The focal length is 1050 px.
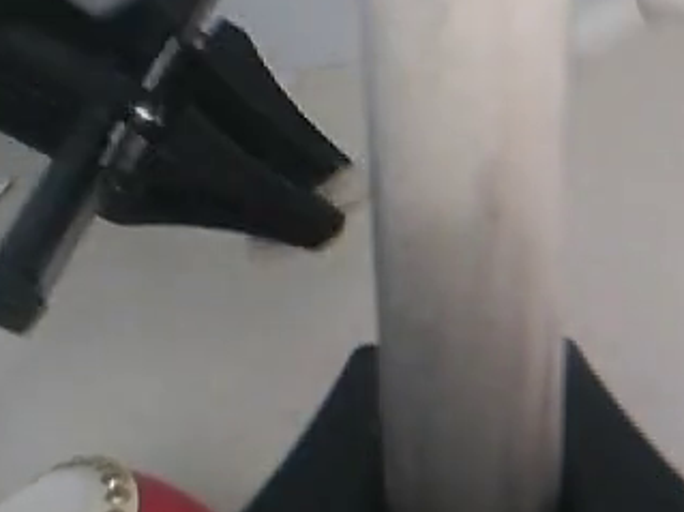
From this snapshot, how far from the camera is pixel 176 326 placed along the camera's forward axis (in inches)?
29.28

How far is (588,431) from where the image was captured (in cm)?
9.5

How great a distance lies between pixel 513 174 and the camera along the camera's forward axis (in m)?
0.069

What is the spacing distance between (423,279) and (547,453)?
0.019m

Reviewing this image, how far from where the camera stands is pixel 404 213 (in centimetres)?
7.2

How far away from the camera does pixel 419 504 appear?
0.276 feet

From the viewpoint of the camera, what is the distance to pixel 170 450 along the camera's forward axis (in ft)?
2.037

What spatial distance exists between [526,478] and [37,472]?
26.88 inches

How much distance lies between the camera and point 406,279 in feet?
0.245

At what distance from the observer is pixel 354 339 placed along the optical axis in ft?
1.875

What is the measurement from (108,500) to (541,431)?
1.083ft

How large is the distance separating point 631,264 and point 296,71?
1.758 ft

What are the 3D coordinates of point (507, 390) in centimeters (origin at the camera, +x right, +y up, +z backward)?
(1.2, -1.0, -7.7)

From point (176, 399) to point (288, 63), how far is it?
14.70 inches

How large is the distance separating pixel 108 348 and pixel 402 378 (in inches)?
29.08

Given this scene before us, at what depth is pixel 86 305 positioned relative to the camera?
2.947ft

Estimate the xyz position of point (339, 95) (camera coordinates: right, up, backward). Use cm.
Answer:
(-0.2, 12.9, -84.7)

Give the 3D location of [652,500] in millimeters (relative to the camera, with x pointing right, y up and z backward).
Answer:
(24, -19, -84)
